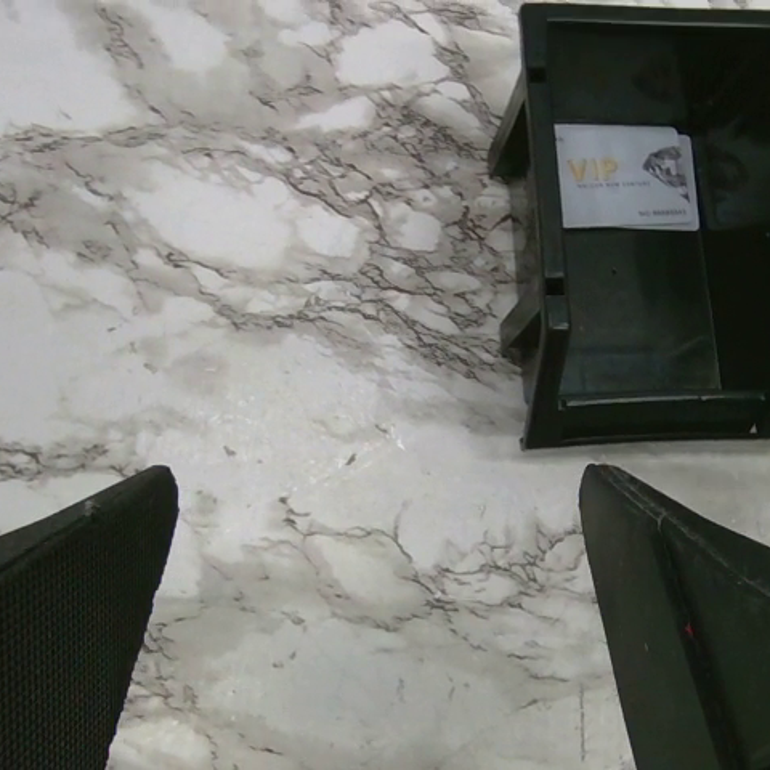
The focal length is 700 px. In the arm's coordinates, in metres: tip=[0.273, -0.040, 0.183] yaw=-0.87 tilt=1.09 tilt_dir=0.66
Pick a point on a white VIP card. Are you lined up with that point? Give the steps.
White VIP card: pixel (624, 167)
Spot straight below the gripper: (363, 516)
Error right in the image ≈ 0.131 m
Error up in the image ≈ 0.174 m
Image right, in the arm's axes = (cos(yaw), sin(yaw)) = (cos(-0.87), sin(-0.87)) = (0.645, -0.764)
Image up, in the arm's axes = (-sin(yaw), cos(yaw)) = (0.764, 0.645)
Move = error right · image right + error up · image up = 0.131 · (0.645, -0.764) + 0.174 · (0.764, 0.645) = (0.217, 0.012) m
Target = tip + move = (0.273, -0.040) + (0.217, 0.012) = (0.490, -0.028) m
Length of the move = √(0.217² + 0.012²) = 0.217 m
Lined up (within 0.02 m)? 0.217 ≥ 0.02, so no
